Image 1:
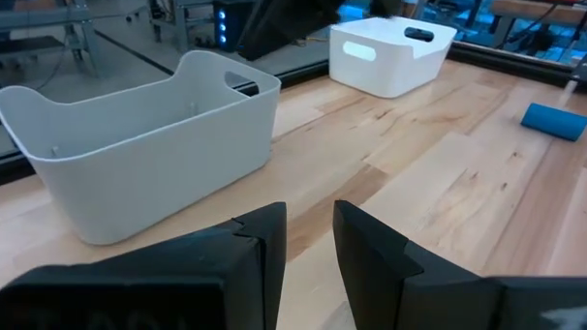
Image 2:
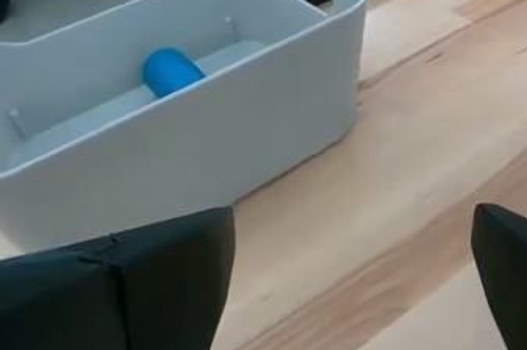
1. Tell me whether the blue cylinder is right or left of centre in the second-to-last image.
right
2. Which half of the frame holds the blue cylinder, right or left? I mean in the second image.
left
